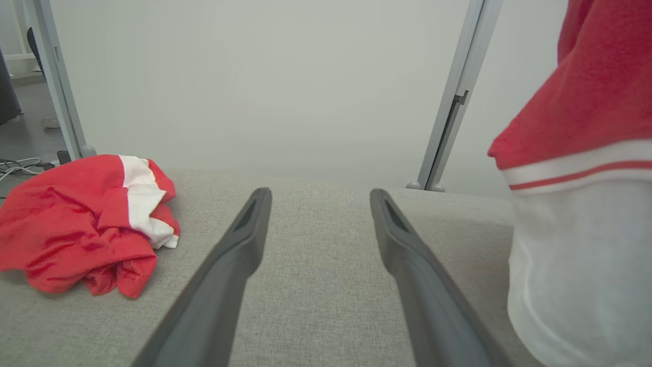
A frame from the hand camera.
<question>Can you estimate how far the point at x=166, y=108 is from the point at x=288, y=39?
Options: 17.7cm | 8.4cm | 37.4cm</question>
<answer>37.4cm</answer>
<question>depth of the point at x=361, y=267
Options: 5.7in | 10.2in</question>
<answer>10.2in</answer>
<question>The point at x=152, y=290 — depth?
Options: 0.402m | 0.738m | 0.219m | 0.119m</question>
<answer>0.219m</answer>
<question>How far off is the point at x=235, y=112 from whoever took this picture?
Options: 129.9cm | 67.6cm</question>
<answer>67.6cm</answer>
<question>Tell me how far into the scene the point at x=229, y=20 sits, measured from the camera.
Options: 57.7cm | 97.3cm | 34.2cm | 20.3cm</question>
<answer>57.7cm</answer>
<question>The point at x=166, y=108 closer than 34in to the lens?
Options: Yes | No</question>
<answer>Yes</answer>
